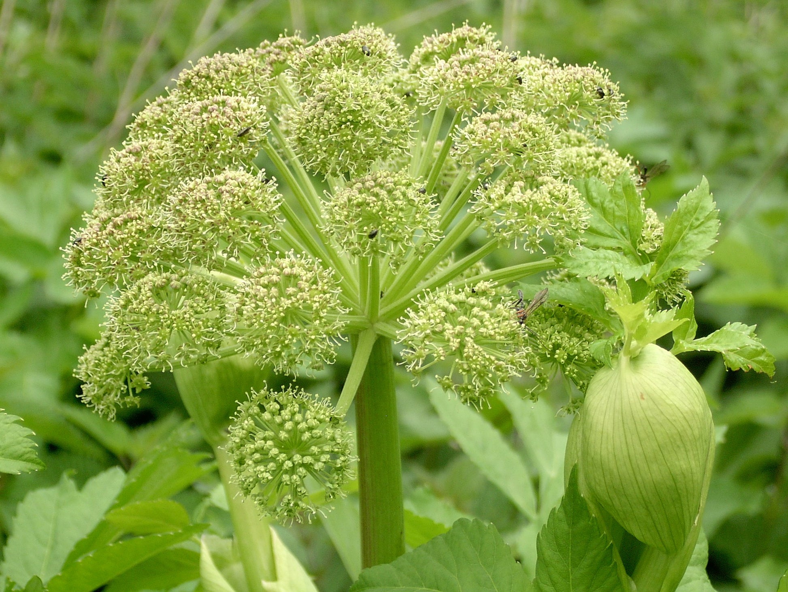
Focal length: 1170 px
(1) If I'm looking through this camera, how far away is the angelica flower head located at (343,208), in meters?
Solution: 0.344 m
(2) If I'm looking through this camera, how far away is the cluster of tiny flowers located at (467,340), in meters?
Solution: 0.337 m
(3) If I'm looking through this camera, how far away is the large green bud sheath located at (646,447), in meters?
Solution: 0.312 m
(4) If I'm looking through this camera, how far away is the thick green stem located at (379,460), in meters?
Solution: 0.364 m
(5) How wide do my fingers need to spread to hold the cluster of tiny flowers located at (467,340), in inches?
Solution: 1.6 in
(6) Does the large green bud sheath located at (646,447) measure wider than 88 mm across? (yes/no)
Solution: no
